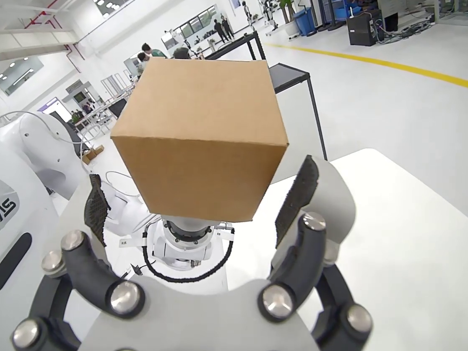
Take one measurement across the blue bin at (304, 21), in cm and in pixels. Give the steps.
Real size ≈ 54.8 cm
Edges: (300, 11), (310, 33)
Size in the image = √((310 - 300)² + (33 - 11)²) = 24 px
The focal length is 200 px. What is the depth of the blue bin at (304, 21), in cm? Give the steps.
Depth = focal length · real size / size in the image = 200 · 54.8 / 24 = 456.7 cm
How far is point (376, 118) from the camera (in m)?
1.76
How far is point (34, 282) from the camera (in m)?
0.23
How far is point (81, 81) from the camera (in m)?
5.84
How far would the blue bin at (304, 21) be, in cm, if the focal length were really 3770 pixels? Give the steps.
Depth = focal length · real size / size in the image = 3770 · 54.8 / 24 = 8608.2 cm
